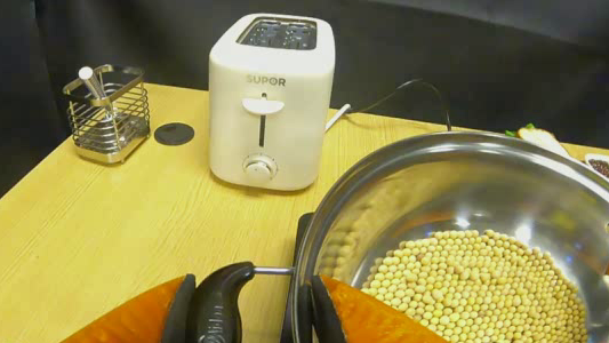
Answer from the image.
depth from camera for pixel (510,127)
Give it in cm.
Depth: 66.2 cm.
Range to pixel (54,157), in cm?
The depth is 35.3 cm.
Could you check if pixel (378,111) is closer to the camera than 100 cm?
Yes.
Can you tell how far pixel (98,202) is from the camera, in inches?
It's about 12.3 in away.
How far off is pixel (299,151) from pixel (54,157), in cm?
Roughly 28.5 cm in a straight line.
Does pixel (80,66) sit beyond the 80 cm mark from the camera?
No.
